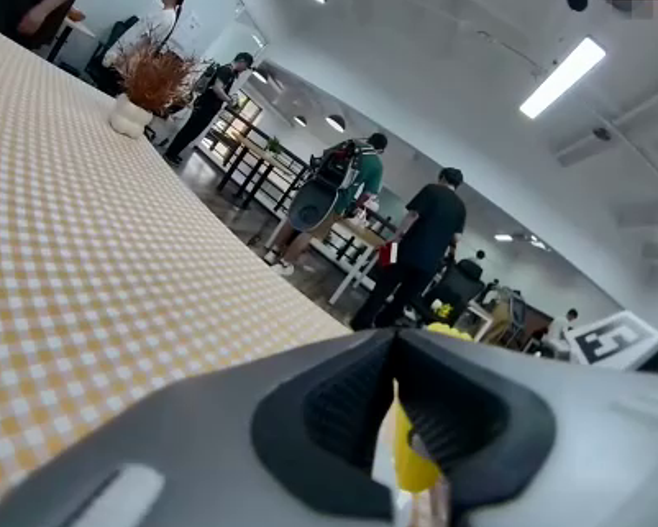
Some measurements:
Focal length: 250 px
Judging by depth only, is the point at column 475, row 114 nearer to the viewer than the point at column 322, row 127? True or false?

True

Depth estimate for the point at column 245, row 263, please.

Roughly 50cm

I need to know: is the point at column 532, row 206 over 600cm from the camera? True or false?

False

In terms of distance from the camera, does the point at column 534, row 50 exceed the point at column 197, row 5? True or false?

False

